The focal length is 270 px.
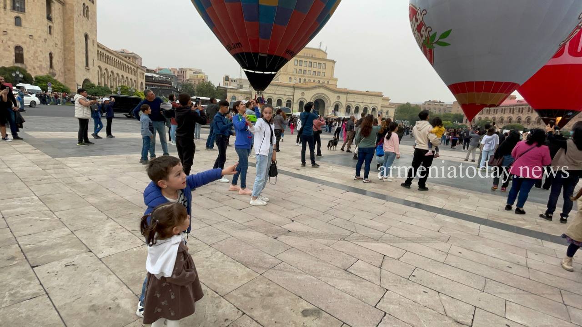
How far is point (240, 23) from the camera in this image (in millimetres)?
9117

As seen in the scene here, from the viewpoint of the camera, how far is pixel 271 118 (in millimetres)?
4730

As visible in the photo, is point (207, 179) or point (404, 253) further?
point (404, 253)

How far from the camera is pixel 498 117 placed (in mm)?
76312

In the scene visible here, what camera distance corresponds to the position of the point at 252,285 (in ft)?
8.26

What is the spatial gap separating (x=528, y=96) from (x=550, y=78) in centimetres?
138

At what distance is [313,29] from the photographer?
1011 cm

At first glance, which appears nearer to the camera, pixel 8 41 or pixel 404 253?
pixel 404 253

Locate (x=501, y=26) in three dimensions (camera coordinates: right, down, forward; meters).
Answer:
(6.20, -4.05, 8.05)

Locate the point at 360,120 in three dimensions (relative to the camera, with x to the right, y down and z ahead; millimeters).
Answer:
(2620, -1641, 10328)

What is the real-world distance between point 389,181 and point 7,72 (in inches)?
2086

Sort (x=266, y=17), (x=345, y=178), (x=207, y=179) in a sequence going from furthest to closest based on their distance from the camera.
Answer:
(x=266, y=17), (x=345, y=178), (x=207, y=179)

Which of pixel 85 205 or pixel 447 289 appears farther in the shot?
pixel 85 205

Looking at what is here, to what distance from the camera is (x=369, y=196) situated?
5891 mm

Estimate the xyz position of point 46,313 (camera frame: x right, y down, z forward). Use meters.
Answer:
(-1.81, 1.11, 2.02)

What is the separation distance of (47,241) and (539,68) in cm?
1330

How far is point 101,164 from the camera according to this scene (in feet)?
21.7

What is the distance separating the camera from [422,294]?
2.60 meters

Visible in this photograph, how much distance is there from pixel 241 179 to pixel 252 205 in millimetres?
798

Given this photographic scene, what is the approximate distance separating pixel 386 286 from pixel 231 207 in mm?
2732

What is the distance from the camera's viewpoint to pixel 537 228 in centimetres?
477

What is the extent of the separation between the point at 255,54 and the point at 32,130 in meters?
9.23

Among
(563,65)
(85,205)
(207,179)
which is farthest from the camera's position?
(563,65)
